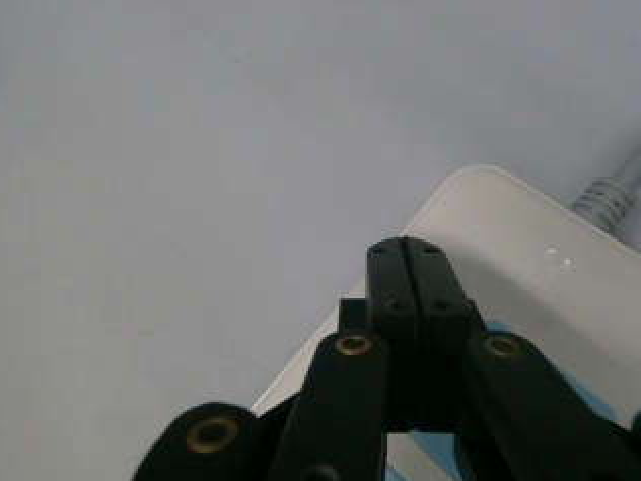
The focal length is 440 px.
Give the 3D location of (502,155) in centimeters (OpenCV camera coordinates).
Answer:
(5.9, -2.8, 13.8)

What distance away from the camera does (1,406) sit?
0.588 feet

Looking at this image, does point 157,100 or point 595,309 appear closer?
point 595,309

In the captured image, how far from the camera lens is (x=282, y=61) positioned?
18.1cm

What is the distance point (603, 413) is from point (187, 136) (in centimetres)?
17.1

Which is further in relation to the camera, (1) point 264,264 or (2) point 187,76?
(2) point 187,76

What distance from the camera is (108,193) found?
193 millimetres

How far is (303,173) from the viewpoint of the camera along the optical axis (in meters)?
0.162

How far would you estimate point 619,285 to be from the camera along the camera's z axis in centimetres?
9.4

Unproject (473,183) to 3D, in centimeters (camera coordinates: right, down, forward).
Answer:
(4.0, -1.5, 11.2)

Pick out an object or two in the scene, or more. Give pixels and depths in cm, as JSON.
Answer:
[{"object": "power strip", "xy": [577, 293], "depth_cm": 9.7}]

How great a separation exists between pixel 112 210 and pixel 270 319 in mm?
88

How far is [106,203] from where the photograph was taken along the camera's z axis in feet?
0.628

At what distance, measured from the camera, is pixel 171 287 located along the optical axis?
0.552ft

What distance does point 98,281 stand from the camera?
18.1cm

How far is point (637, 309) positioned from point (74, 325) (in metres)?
0.188

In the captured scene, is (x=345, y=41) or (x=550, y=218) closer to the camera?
(x=550, y=218)

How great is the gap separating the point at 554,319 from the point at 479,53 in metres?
0.100
